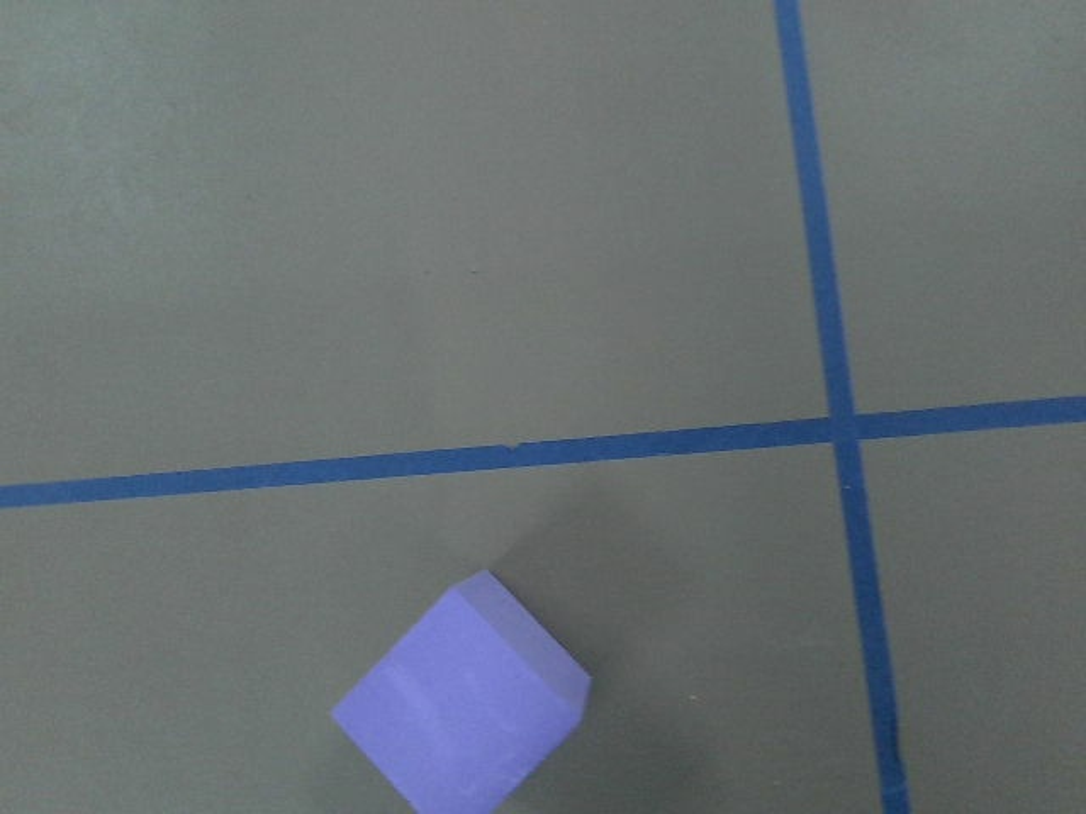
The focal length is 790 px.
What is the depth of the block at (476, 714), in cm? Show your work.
Physical size: about 5.9 cm
Opposite edges: (402, 640), (531, 769)
Size in pixels = sqrt((531 - 402)^2 + (769 - 640)^2) = 182 px
Depth = focal length * physical size / size in pixels = 790 * 5.9 / 182 = 25.6 cm
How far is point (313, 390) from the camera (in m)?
0.34
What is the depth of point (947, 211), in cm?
31.4
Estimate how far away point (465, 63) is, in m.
0.34
